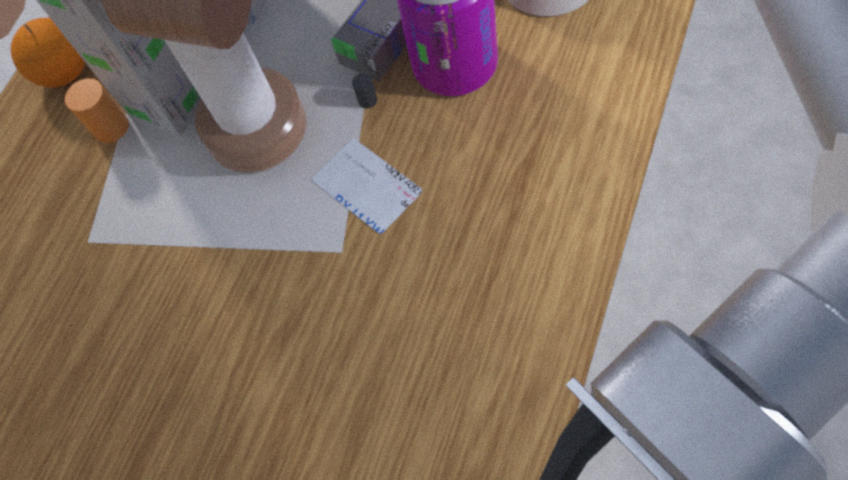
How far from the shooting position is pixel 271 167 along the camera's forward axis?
0.721 metres

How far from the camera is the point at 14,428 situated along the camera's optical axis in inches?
25.62

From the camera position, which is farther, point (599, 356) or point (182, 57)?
point (599, 356)

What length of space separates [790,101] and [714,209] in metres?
0.307

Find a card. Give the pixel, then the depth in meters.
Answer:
(367,185), 0.705 meters

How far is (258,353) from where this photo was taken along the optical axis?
0.652m

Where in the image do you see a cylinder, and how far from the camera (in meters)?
(97, 110), 0.720 meters

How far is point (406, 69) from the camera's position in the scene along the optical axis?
754 millimetres

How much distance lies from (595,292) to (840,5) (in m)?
0.307

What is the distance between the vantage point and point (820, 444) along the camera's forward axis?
4.606ft

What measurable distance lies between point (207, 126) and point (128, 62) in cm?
8.6

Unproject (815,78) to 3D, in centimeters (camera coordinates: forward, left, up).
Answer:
(38.7, -18.6, 7.7)

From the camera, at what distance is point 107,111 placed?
0.730m

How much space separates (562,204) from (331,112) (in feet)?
0.748

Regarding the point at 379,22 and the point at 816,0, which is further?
the point at 379,22

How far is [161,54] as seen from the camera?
2.258 ft

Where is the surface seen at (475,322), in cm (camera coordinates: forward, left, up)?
(64.1, -4.1, -6.5)

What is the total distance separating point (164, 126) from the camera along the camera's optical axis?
746 mm
